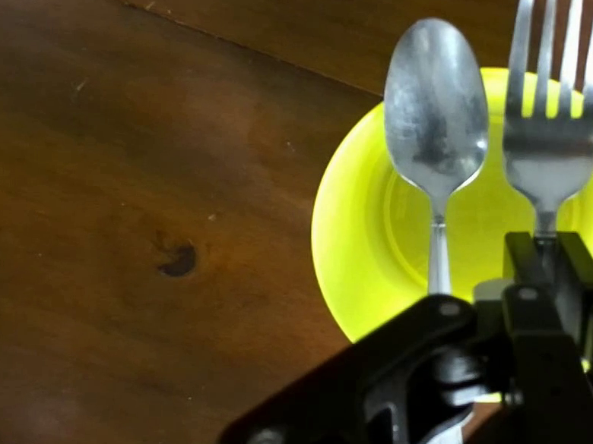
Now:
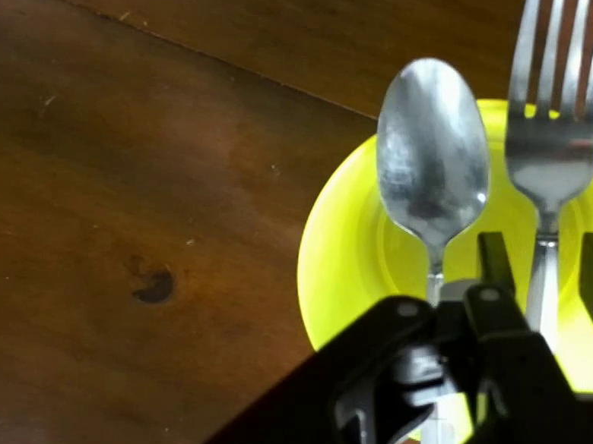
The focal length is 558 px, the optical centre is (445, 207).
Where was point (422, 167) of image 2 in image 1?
[426, 124]
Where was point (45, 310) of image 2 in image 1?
[76, 285]
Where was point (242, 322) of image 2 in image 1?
[261, 292]
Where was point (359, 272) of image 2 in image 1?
[367, 239]
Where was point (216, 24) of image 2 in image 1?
[234, 11]
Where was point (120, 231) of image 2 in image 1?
[146, 208]
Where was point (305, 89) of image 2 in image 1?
[317, 70]
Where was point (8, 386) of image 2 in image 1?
[41, 359]
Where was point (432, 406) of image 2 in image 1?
moved
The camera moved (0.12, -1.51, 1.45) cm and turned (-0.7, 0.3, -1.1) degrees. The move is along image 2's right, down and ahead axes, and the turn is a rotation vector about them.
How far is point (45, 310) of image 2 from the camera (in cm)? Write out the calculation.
In image 1: (76, 285)
Lens distortion: small
Corrected for the turn = (76, 285) rotated by (0.7, -0.3, 1.1) degrees = (71, 271)
Disparity in y = 271 - 310 = -39 px
Pixels from centre = 271 - 207 = 64 px
Depth = (focal length * move down - pixels from centre * move ahead) / disparity = (558 * (-1.51) - 64 * 1.45) / (-39) = (-842.58 - 92.8) / (-39) = -935.38 / (-39) = 24.0 cm
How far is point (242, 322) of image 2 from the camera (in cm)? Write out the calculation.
In image 1: (261, 292)
Lens distortion: small
Corrected for the turn = (261, 292) rotated by (0.7, -0.3, 1.1) degrees = (257, 282)
Disparity in y = 282 - 322 = -40 px
Pixels from centre = 282 - 207 = 75 px
Depth = (focal length * move down - pixels from centre * move ahead) / disparity = (558 * (-1.51) - 75 * 1.45) / (-40) = (-842.58 - 108.75) / (-40) = -951.33 / (-40) = 23.8 cm
